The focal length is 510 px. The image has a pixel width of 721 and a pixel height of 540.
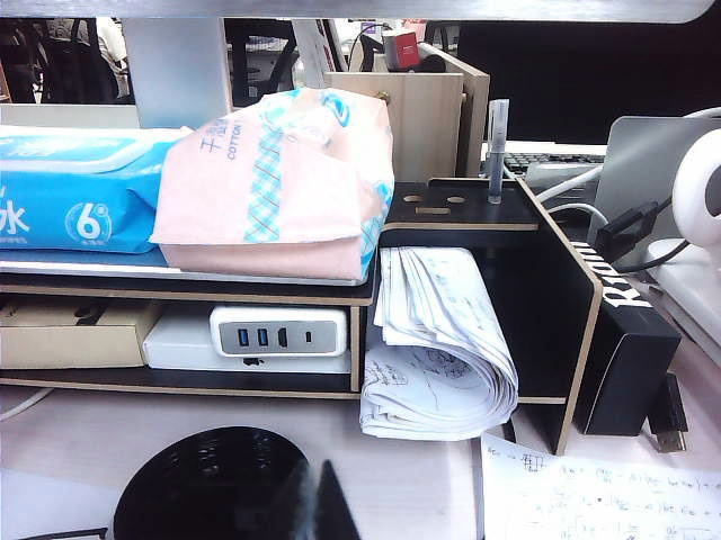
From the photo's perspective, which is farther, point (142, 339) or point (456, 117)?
point (456, 117)

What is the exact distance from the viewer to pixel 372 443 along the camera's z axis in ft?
1.10

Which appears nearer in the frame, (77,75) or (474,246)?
(474,246)

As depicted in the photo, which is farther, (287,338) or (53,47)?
(53,47)

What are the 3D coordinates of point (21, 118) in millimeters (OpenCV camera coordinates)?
(-310, -135, 461)

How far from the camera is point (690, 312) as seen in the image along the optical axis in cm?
40.3

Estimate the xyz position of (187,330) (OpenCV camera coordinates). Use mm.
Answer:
(-115, 40, 330)

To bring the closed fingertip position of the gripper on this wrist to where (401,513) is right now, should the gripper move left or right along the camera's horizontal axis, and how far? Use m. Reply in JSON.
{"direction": "right", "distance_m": 0.028}

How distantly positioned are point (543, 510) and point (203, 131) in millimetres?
288

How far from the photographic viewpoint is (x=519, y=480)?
31.1 cm

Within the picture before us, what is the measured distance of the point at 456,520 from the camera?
11.27 inches

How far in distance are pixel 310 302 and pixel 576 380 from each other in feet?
0.53

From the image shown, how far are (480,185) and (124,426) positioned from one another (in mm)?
329

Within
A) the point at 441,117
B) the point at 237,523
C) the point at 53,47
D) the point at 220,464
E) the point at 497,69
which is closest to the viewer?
the point at 237,523

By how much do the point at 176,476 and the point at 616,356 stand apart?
0.27 m

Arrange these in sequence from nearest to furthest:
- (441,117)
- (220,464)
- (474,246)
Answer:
(220,464)
(474,246)
(441,117)

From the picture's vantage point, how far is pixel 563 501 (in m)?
0.30

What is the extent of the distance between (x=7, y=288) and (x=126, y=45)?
7.34 inches

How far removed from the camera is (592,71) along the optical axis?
0.66m

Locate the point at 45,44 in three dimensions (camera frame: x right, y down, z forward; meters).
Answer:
(-1.687, -1.178, 2.689)

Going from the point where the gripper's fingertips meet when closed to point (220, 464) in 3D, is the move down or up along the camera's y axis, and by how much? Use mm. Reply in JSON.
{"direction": "down", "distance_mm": 79}

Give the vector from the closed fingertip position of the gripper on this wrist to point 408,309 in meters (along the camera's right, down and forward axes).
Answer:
(0.031, -0.014, 0.183)

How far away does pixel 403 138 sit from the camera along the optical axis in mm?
459

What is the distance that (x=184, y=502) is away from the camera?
28.9cm

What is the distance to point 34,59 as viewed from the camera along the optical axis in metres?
2.72

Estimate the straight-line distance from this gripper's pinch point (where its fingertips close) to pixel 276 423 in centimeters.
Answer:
26.8

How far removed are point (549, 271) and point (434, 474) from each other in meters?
0.15
